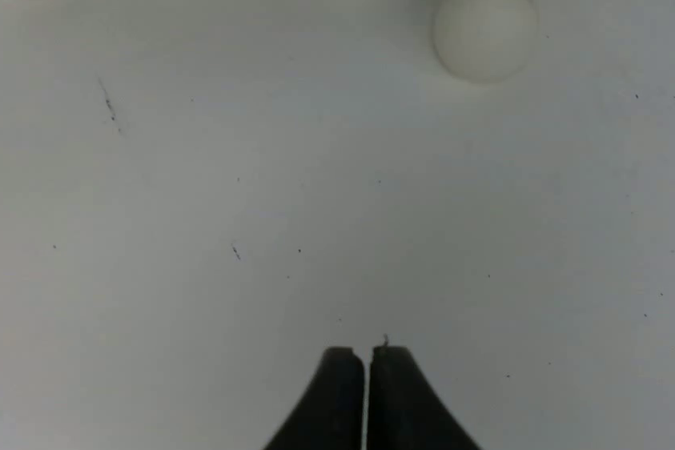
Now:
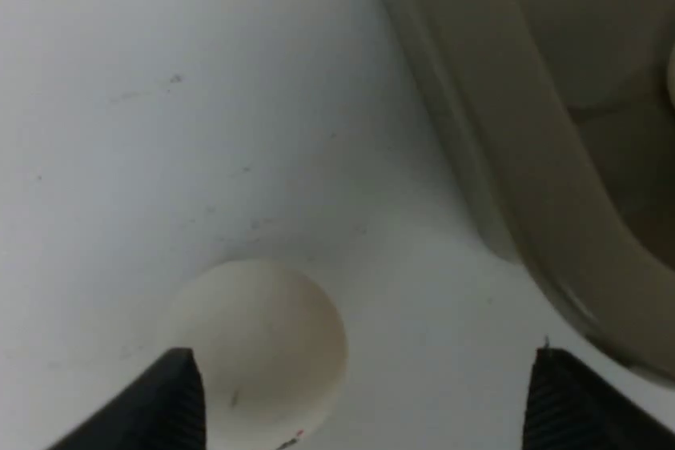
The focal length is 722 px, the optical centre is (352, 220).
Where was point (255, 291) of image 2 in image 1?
out of view
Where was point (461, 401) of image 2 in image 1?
out of view
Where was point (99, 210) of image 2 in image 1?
out of view
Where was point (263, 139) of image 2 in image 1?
out of view
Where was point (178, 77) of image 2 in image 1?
out of view
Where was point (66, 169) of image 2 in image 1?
out of view
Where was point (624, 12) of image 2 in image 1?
out of view
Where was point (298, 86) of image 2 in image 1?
out of view
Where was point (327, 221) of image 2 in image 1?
out of view
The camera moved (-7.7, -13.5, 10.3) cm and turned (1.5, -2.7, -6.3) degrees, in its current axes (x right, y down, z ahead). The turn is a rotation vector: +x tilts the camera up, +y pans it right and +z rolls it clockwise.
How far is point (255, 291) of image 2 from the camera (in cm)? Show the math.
Match in image 1: out of view, so can't triangulate
Estimated depth: about 14.6 cm
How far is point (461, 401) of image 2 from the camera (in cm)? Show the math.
Match in image 1: out of view, so can't triangulate
Estimated depth: about 18.3 cm
